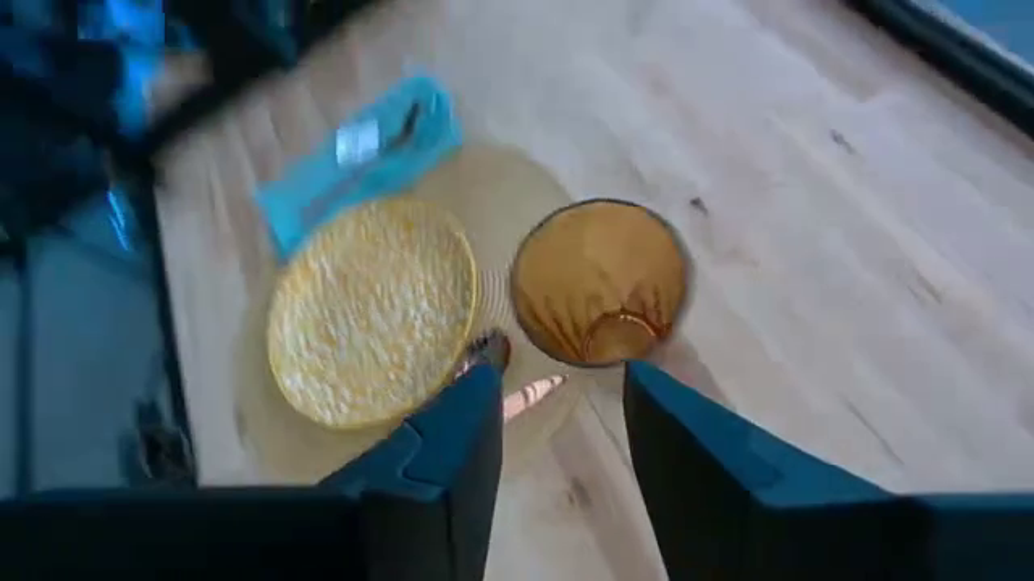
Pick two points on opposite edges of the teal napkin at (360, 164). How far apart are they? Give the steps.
Physical size ≈ 24.6 cm
Edges: (269, 228), (450, 103)
Apparent size = √((450 − 269)² + (228 − 103)²) = 220 px
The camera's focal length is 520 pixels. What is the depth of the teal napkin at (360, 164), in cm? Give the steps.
Depth = focal length × physical size / apparent size = 520 × 24.6 / 220 = 58.1 cm
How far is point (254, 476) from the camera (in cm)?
47.6
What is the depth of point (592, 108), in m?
0.503
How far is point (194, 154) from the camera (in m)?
0.697
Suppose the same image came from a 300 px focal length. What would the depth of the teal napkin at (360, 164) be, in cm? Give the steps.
Depth = focal length × physical size / apparent size = 300 × 24.6 / 220 = 33.5 cm
